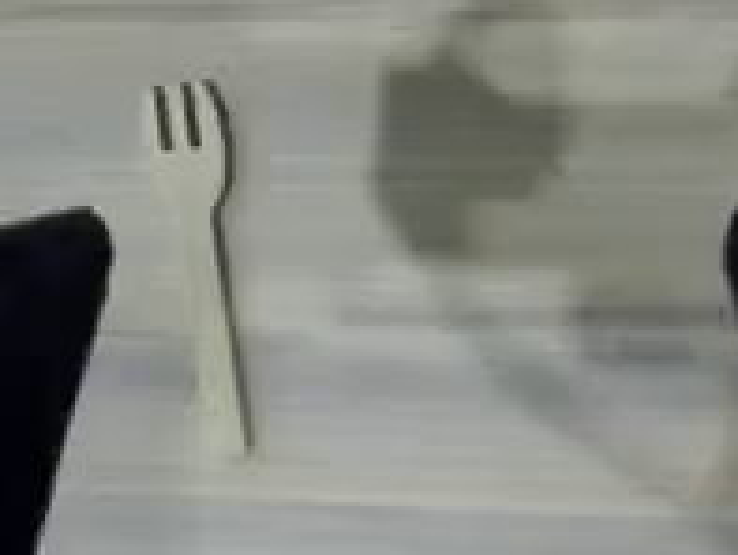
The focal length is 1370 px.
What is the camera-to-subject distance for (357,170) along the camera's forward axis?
15.63 inches

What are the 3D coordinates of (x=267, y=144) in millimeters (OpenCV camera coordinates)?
(-29, -39, 400)

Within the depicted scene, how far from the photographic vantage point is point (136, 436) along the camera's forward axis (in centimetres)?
42.9

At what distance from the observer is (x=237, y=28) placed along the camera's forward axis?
0.394 metres

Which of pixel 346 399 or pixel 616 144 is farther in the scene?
pixel 346 399

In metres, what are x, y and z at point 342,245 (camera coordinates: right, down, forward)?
(-0.008, -0.010, 0.403)

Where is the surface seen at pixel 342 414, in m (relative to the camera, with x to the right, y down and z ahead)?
(-0.008, 0.040, 0.415)

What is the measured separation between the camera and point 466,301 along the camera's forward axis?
1.313ft

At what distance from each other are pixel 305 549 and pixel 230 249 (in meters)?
0.095

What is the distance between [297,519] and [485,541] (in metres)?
0.057

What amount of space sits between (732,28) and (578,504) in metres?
0.145

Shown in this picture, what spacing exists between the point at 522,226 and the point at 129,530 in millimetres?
156

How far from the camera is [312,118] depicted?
1.299ft

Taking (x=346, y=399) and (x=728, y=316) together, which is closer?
(x=728, y=316)

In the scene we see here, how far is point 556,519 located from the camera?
1.346ft

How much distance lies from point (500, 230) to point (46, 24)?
0.147m

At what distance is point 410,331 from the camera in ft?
1.330

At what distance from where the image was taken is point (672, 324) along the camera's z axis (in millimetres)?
391

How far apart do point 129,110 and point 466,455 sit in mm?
143

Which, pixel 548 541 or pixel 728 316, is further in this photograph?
pixel 548 541

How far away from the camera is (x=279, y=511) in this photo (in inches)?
16.78
